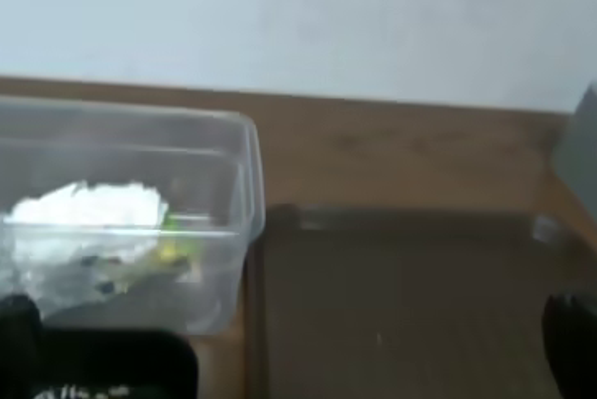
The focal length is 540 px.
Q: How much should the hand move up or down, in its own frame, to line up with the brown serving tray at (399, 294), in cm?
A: Down by 21.4 cm
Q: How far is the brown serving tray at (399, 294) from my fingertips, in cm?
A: 32.8 cm
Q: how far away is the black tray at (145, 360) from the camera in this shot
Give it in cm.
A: 30.6 cm
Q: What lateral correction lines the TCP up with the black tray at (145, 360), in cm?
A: Left by 8.7 cm
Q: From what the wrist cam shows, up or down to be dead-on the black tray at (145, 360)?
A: Down
